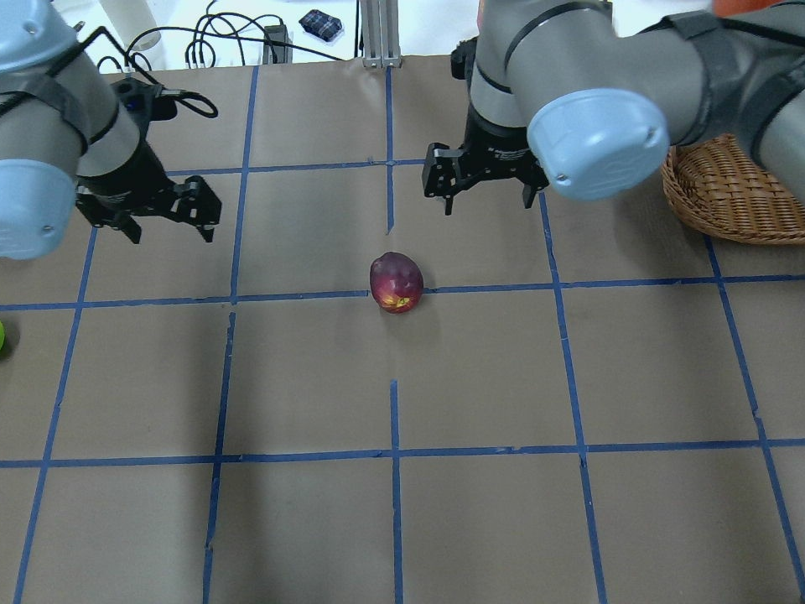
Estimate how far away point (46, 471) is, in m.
0.801
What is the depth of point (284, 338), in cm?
86.4
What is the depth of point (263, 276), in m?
0.907
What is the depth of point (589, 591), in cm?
70.4
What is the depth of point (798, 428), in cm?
77.1
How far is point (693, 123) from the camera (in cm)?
37.7
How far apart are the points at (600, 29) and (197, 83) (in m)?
0.885
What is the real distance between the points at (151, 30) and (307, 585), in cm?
108.7
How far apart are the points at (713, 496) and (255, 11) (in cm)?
122.5
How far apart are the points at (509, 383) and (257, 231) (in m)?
0.459
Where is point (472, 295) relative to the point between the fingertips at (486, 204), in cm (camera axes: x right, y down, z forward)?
1.4, 10.4, 19.0
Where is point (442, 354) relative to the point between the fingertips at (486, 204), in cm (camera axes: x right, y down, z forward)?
-3.5, 18.9, 15.8
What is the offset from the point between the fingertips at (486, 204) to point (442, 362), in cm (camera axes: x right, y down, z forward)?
-3.5, 20.0, 15.1
